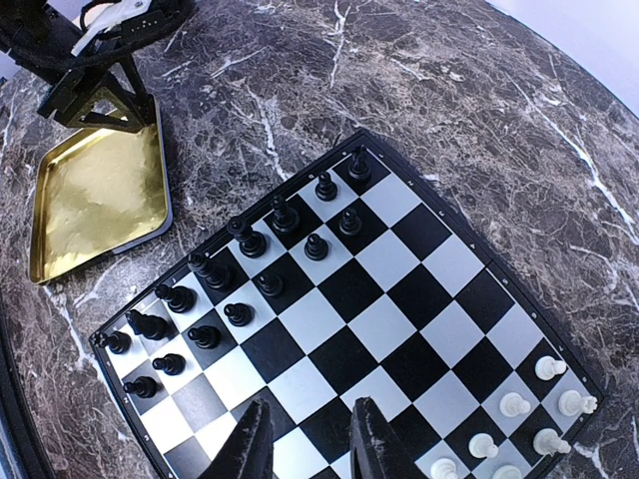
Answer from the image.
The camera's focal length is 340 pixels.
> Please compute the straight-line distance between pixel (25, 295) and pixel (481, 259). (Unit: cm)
42.0 centimetres
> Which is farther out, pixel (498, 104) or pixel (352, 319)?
Pixel (498, 104)
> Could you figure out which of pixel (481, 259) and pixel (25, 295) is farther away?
Pixel (25, 295)
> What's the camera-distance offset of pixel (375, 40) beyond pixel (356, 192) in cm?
8.3 centimetres
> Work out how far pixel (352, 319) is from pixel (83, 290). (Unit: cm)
23.8 centimetres
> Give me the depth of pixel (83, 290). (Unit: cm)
26.1 centimetres
